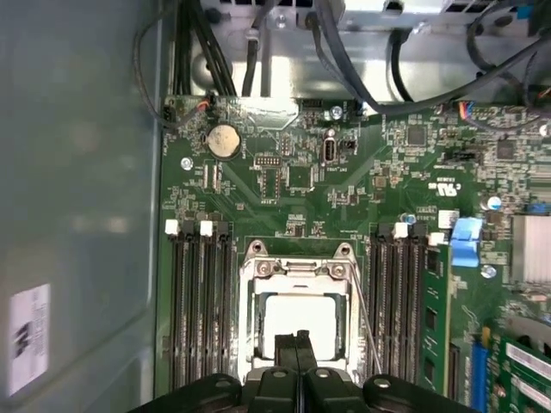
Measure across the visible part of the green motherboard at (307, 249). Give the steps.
True size: about 22.4 cm
Edge pixels: (159, 245), (511, 255)
Size in the image = sqrt((511 - 159)^2 + (255 - 245)^2) = 352 px
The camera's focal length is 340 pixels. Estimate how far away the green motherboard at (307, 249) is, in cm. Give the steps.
Depth = focal length * true size / size in the image = 340 * 22.4 / 352 = 21.6 cm
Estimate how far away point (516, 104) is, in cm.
23.0
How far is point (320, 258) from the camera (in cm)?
21.3
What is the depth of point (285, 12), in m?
0.227
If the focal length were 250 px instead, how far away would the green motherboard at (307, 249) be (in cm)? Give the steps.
Depth = focal length * true size / size in the image = 250 * 22.4 / 352 = 15.9 cm
